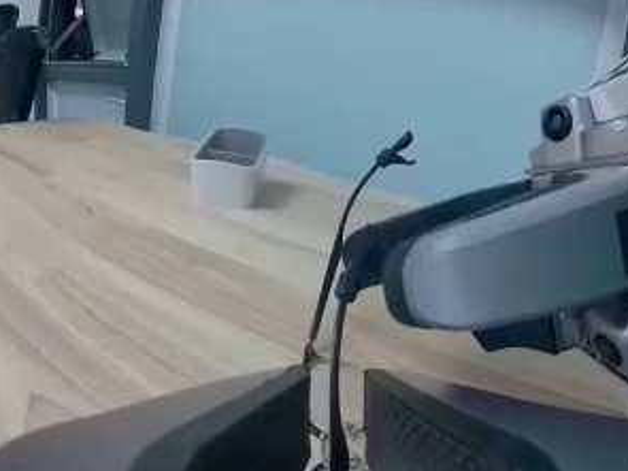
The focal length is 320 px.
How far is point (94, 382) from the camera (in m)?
0.149
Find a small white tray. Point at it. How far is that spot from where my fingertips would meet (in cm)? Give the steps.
Where the fingertips would meet: at (355, 360), depth ≈ 11.0 cm
Small white tray: at (226, 165), depth ≈ 40.7 cm
Ahead = object depth − fingertip depth = 40.7 − 11.0 = 29.7 cm
Right of the fingertips ≈ -14.8 cm
Down from the fingertips ≈ -11.7 cm
Distance = √(ahead² + right² + down²) = √(29.7² + (-14.8)² + (-11.7)²) = 35.2 cm
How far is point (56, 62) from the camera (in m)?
1.355
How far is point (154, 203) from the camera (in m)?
0.395
